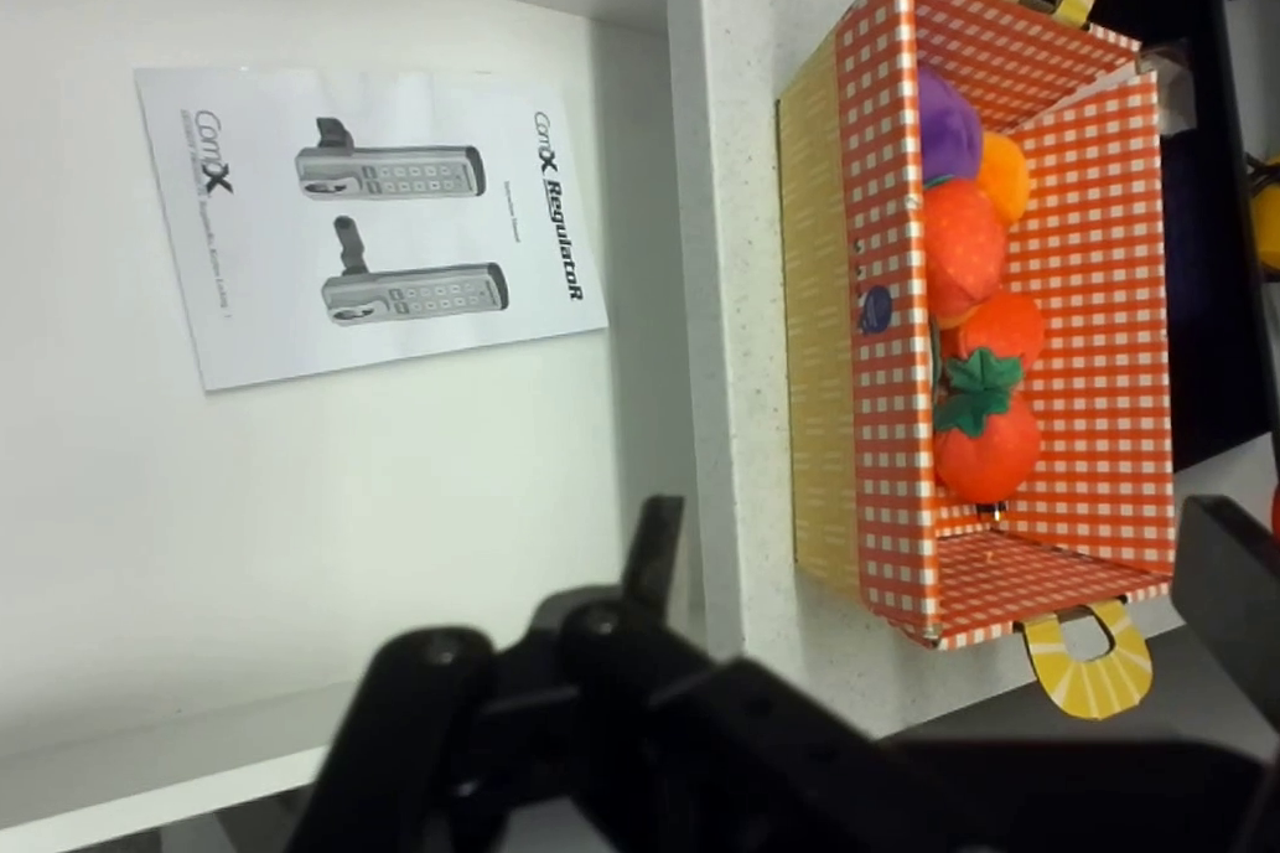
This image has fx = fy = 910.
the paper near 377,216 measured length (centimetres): 20.3
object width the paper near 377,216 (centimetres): 14.4
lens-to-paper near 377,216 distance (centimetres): 45.7
